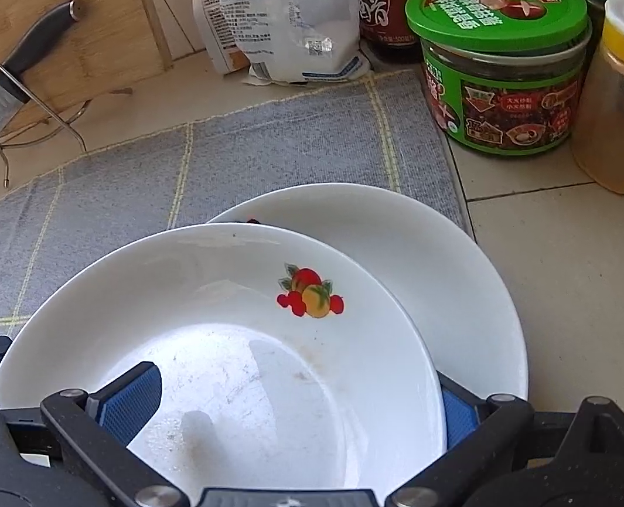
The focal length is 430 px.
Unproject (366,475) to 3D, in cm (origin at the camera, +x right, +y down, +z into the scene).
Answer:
(1.7, 6.6, 11.9)

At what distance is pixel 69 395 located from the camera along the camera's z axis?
3.39 inches

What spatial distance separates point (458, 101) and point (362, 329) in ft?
0.473

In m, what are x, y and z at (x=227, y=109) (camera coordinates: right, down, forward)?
(-0.066, -0.115, 0.329)

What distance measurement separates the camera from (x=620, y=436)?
68 mm

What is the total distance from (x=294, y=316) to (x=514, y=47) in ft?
0.497

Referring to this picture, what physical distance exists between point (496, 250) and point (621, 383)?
9.0 cm

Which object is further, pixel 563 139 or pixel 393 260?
pixel 563 139

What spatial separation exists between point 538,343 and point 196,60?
1.275 ft

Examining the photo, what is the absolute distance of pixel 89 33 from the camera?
0.920 feet

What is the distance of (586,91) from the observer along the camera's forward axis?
0.185 m

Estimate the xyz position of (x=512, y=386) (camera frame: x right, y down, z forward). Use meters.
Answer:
(0.069, 0.045, 0.133)

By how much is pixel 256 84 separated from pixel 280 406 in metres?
0.274

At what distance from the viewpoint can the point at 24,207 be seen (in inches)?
13.99

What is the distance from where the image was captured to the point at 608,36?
5.82 inches

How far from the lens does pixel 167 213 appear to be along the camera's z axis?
0.284 metres

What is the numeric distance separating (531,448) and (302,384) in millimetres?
84

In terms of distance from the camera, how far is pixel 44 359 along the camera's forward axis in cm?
14.9

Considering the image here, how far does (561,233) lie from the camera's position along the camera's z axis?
19.7cm

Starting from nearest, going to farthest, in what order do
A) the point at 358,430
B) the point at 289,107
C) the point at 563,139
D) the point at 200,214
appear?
the point at 358,430
the point at 563,139
the point at 200,214
the point at 289,107

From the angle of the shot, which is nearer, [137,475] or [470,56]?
[137,475]

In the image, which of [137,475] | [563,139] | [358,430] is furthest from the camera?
[563,139]

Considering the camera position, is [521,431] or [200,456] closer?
[521,431]
